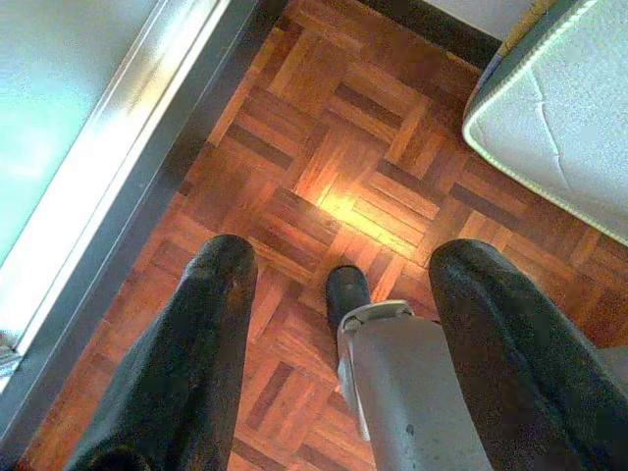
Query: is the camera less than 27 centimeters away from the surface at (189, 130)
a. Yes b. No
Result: b
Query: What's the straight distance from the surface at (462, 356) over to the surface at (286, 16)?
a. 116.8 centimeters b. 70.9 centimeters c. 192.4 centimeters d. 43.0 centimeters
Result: b
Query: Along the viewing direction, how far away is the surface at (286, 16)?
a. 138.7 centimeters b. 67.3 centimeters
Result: b
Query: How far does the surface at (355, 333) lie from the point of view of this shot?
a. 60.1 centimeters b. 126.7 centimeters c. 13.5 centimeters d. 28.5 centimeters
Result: d
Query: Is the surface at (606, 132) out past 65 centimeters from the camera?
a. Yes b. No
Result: b
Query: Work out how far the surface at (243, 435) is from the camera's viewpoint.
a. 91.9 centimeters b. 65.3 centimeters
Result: b
